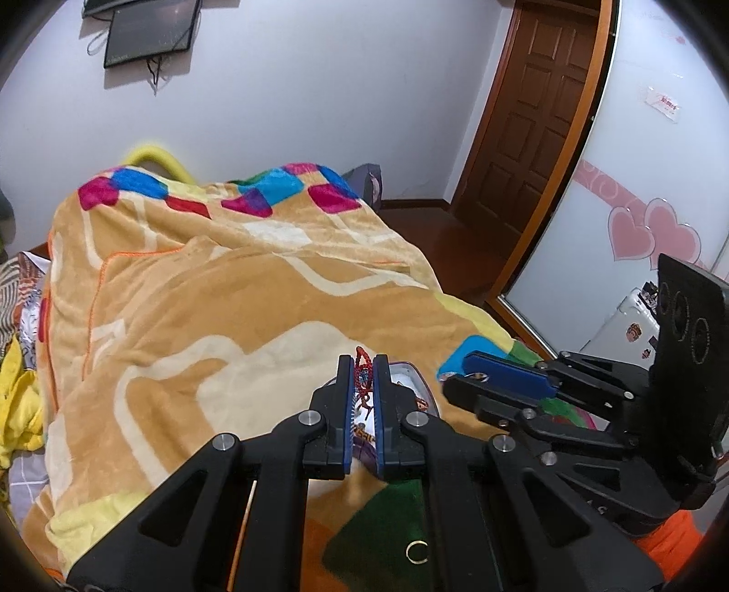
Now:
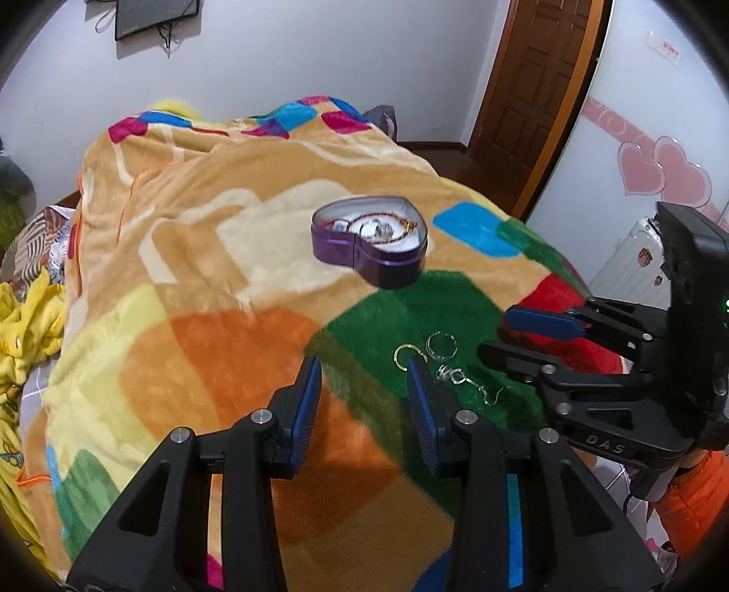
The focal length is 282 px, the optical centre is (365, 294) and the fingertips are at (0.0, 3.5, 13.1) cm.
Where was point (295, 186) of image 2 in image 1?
[283, 333]
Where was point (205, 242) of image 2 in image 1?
[187, 418]
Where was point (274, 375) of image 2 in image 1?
out of view
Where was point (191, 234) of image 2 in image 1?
[169, 403]
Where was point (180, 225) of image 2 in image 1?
[155, 383]
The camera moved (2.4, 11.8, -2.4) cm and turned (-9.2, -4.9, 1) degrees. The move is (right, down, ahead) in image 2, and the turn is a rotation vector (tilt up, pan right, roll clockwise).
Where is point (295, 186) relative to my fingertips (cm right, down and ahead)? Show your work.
Same point in image 1: (283, 333)
Lens distortion: too large to triangulate
Depth by eye ≈ 29.7 cm
Right of the camera ≈ -8.0 cm
Down from the camera ≈ -12.3 cm
From the fingertips = (right, down, depth) - fingertips = (-8.0, -12.3, 29.7) - (0.0, 3.5, 13.1) = (-8.0, -15.8, 16.6) cm
Would the fingertips close on that exact spot? no
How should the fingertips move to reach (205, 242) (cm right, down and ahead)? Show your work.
Same point in image 1: (187, 418)
Lens distortion: too large to triangulate
Depth by eye ≈ 22.6 cm
Right of the camera ≈ -14.7 cm
Down from the camera ≈ -4.8 cm
From the fingertips = (right, down, depth) - fingertips = (-14.7, -4.8, 22.6) - (0.0, 3.5, 13.1) = (-14.7, -8.3, 9.5) cm
Would the fingertips close on that exact spot? no
